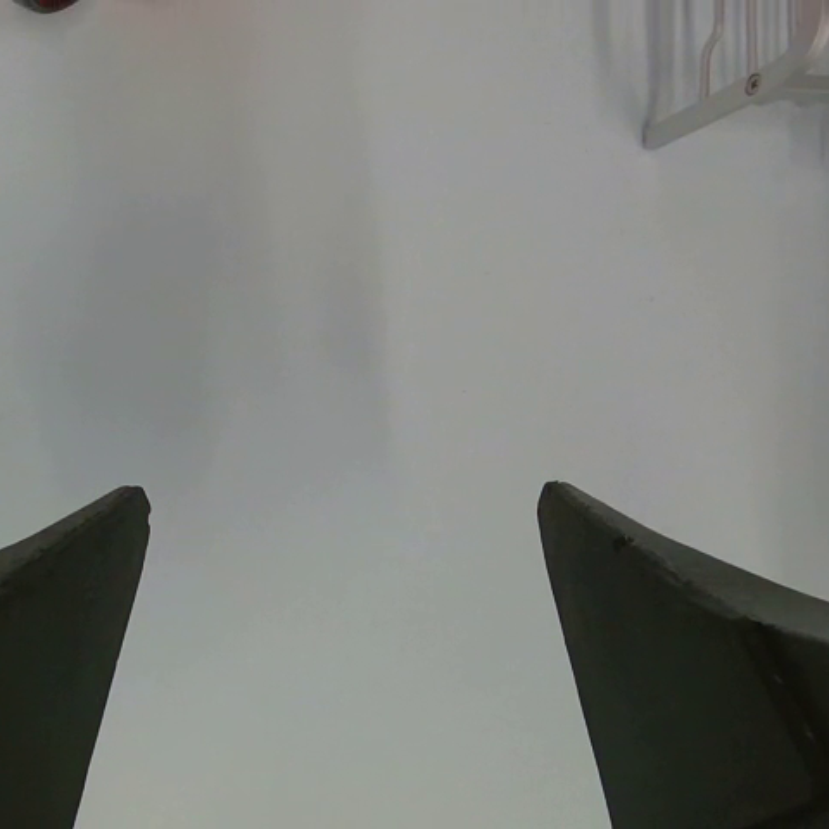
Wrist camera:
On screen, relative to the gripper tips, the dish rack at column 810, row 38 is higher.
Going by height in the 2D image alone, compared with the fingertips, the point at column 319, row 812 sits lower.
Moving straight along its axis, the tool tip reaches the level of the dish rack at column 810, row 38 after 18.1 centimetres.
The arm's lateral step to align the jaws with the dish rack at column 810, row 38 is 17.1 centimetres right.
